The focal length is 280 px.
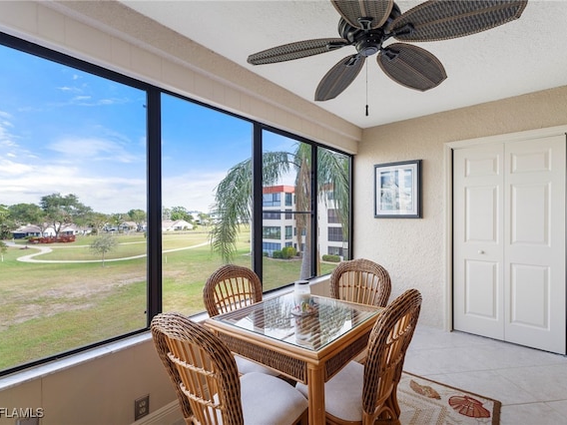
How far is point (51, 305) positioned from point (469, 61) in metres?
3.26

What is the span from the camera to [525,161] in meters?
2.80

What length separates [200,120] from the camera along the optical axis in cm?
237

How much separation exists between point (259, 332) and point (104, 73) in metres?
1.77

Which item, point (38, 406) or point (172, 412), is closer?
point (38, 406)

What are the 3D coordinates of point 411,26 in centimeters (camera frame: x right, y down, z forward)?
(54, -77, 116)

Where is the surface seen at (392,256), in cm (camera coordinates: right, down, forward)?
(143, 58, 363)

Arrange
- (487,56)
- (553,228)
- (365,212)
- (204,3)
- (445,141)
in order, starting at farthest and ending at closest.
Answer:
(365,212)
(445,141)
(553,228)
(487,56)
(204,3)

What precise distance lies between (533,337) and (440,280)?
0.96 m

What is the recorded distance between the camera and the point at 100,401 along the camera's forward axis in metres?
1.58

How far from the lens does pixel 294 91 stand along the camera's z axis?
2763 mm

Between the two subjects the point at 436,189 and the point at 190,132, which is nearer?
the point at 190,132

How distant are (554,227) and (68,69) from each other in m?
4.10

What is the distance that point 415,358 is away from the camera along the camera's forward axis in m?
2.68

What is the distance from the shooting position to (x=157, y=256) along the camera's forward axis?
198cm

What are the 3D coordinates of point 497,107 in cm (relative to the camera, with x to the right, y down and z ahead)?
(228, -112, 293)

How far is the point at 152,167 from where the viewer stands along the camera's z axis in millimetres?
1978

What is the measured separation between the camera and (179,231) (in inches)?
86.2

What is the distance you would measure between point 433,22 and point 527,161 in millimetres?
2546

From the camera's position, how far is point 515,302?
2868 mm

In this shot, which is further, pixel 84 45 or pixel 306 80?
pixel 306 80

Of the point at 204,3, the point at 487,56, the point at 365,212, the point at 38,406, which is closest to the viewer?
the point at 38,406

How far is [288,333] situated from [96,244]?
50.6 inches
